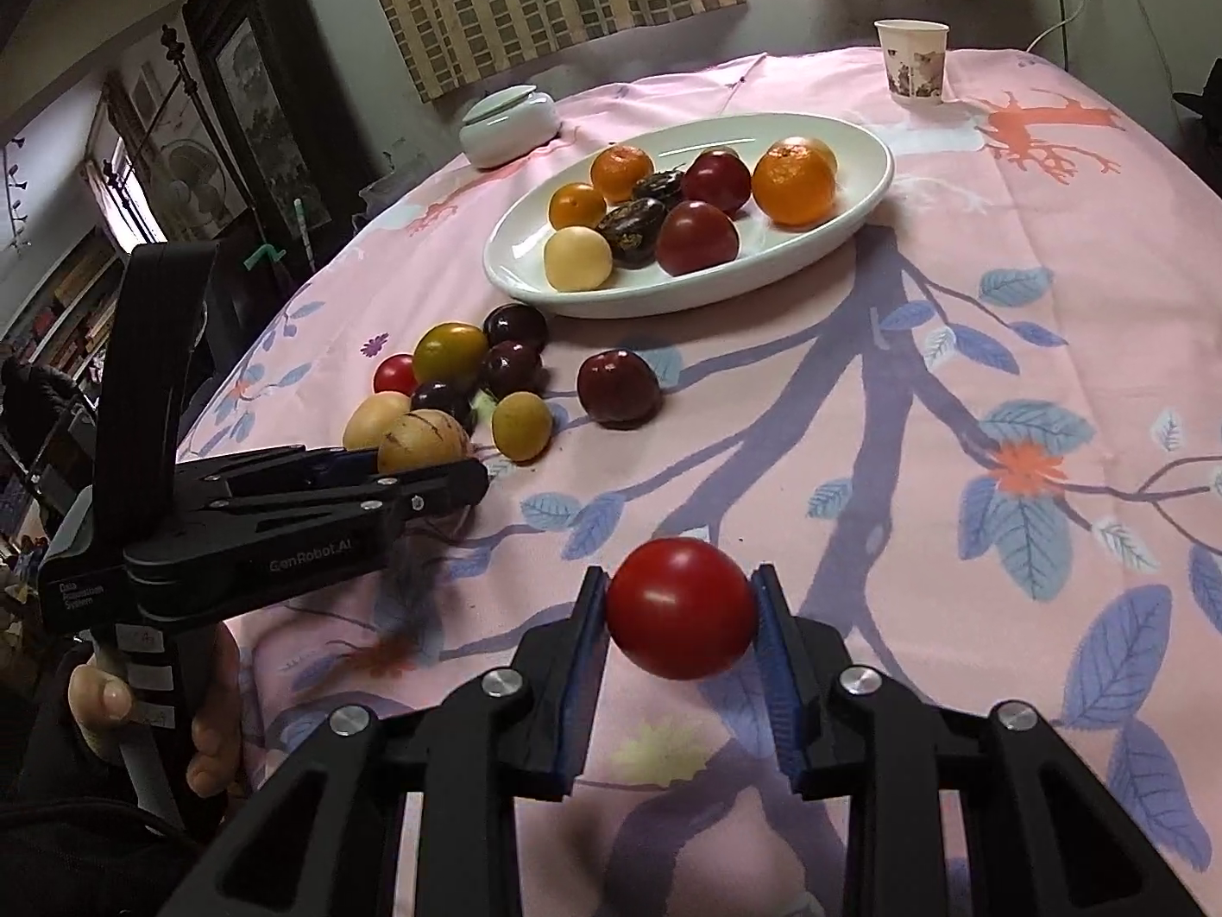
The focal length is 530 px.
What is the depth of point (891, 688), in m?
0.071
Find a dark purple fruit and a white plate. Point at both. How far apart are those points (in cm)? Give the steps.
Dark purple fruit: at (615, 384), depth ≈ 20.0 cm
White plate: at (870, 161), depth ≈ 27.0 cm
Offset across the image ≈ 20.1 cm
Depth offset = 27.0 − 20.0 = 7.0 cm
Straight-line distance = √(offset across the image² + depth offset²) = √(20.1² + 7.0²) = 21.3 cm
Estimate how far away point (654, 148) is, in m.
0.374
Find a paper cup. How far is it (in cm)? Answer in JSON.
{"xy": [913, 45], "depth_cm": 34.2}
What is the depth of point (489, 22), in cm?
95.5
